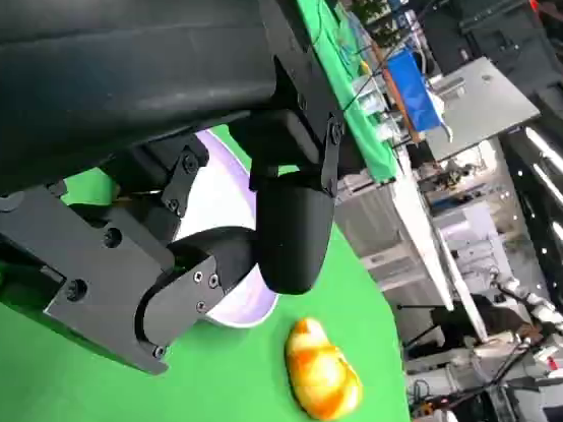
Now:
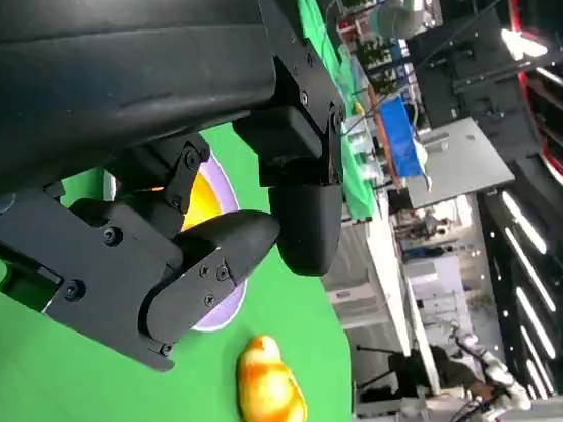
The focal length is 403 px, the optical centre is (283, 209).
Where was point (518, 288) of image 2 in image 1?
[554, 223]
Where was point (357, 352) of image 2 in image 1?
[398, 311]
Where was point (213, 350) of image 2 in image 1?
[260, 339]
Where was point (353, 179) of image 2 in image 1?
[370, 143]
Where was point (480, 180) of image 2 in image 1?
[502, 121]
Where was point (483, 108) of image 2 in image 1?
[495, 43]
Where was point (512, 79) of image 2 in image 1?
[523, 7]
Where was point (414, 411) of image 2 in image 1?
[464, 361]
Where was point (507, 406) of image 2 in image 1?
[559, 344]
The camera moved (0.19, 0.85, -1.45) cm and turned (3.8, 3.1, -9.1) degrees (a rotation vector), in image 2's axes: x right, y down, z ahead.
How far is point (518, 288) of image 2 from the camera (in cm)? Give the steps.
In image 1: (554, 223)
Lens distortion: small
With the camera's turn undone = (554, 223) rotated by (-3.8, -3.1, 9.1) degrees = (518, 289)
Disparity in y = 289 - 288 = 1 px, too small to triangulate
Estimated depth ~ 484.0 cm
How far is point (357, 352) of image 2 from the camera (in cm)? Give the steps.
In image 1: (398, 311)
Lens distortion: small
With the camera's turn undone = (398, 311) rotated by (-3.8, -3.1, 9.1) degrees = (357, 354)
Disparity in y = 354 - 352 = 2 px, too small to triangulate
Estimated depth ~ 382.0 cm
